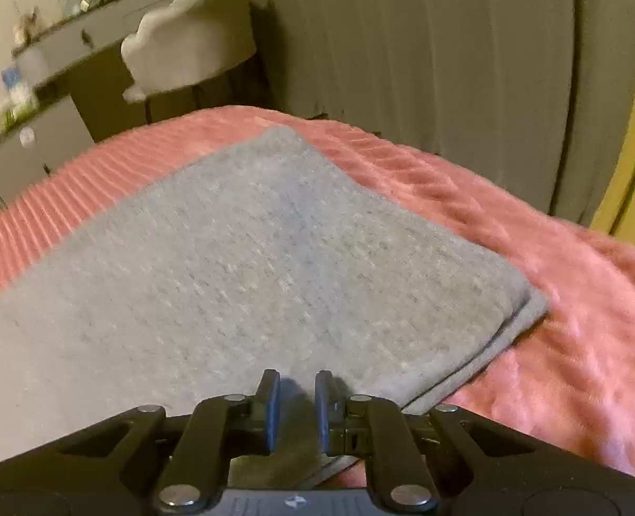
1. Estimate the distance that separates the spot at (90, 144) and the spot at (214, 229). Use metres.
approx. 1.246 metres
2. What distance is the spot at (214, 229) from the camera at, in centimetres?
approx. 22.0 centimetres
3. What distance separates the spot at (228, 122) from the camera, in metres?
approx. 0.404 metres
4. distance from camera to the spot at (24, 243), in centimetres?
approx. 31.4 centimetres
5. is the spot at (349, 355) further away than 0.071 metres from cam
yep
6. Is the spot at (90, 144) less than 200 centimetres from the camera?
yep
